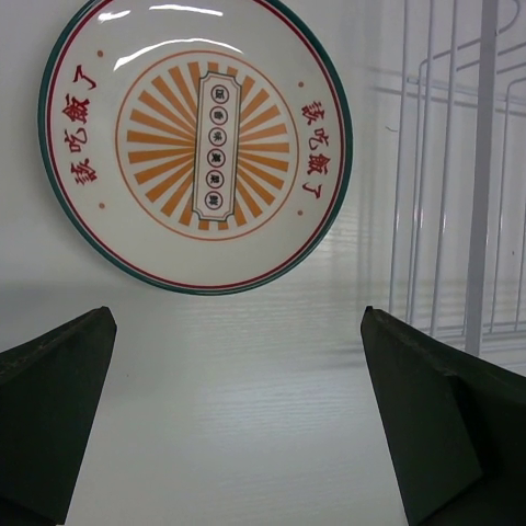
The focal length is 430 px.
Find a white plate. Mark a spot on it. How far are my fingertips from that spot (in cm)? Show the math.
Where the fingertips would meet: at (235, 316), depth ≈ 14.9 cm
White plate: at (196, 141), depth ≈ 28.1 cm
Ahead = object depth - fingertip depth = 28.1 - 14.9 = 13.2 cm
Right of the fingertips ≈ -3.1 cm
Down from the fingertips ≈ -9.8 cm
Straight-line distance = √(ahead² + right² + down²) = √(13.2² + (-3.1)² + (-9.8)²) = 16.7 cm
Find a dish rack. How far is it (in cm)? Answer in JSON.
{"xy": [495, 221], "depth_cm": 38.3}
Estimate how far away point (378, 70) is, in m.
0.33
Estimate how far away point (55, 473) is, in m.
0.10
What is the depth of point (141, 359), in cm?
28.2
